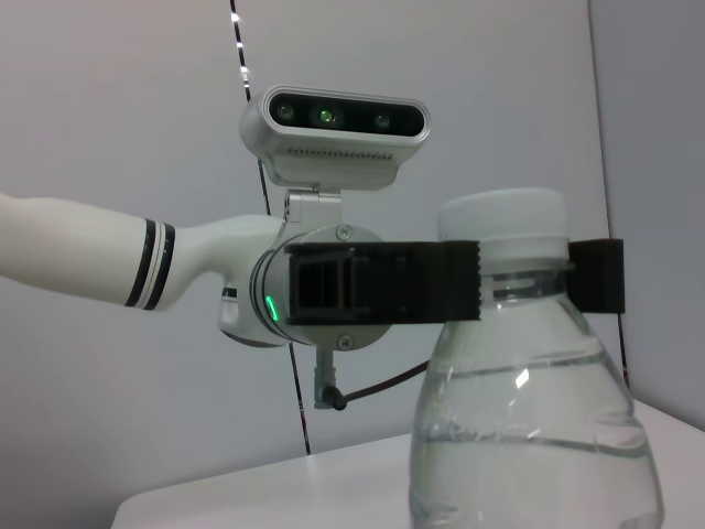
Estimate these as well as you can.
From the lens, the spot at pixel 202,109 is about 722 mm away.
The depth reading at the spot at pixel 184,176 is 723 mm.
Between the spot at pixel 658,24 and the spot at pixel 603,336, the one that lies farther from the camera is the spot at pixel 603,336.
